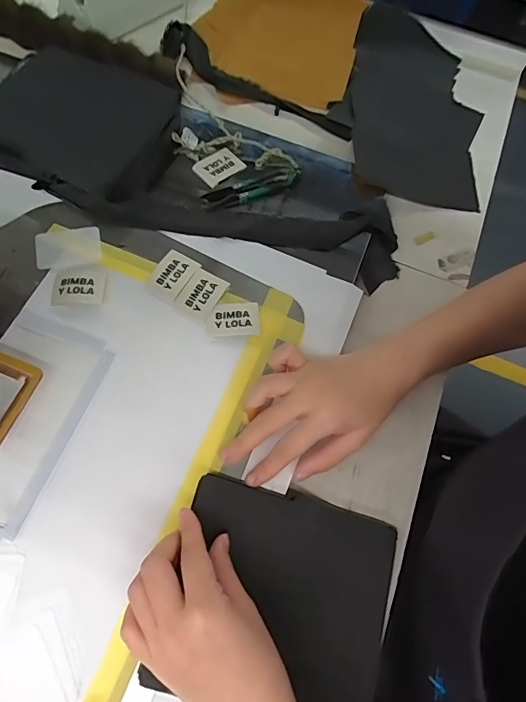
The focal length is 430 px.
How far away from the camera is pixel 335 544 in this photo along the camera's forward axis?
32.5 cm

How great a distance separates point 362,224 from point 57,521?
393 millimetres

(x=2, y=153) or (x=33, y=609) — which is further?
(x=2, y=153)

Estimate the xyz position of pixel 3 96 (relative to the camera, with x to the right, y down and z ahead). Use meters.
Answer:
(-0.261, -0.254, 0.428)

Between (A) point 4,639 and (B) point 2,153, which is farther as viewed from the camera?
(B) point 2,153

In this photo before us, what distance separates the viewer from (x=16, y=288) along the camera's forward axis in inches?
15.10

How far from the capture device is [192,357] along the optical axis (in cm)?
37.9

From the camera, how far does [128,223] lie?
1.398ft

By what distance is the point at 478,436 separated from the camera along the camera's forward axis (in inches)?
19.64

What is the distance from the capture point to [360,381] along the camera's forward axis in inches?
13.10

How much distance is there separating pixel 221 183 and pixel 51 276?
0.199 metres

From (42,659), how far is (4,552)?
3.03 inches

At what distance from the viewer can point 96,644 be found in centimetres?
28.2

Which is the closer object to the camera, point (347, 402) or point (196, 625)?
point (196, 625)

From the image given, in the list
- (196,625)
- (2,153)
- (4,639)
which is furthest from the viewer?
(2,153)

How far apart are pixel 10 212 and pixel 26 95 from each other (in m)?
0.126

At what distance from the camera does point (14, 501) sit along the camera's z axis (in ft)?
1.029

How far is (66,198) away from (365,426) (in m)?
0.359

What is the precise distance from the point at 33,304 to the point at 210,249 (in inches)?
6.75

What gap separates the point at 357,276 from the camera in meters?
0.446

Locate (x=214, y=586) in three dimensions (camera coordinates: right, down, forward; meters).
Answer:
(-0.029, 0.140, 0.248)

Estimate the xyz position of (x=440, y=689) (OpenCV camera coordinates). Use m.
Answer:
(0.105, 0.201, 0.252)

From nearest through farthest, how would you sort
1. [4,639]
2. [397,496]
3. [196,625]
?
[196,625]
[4,639]
[397,496]
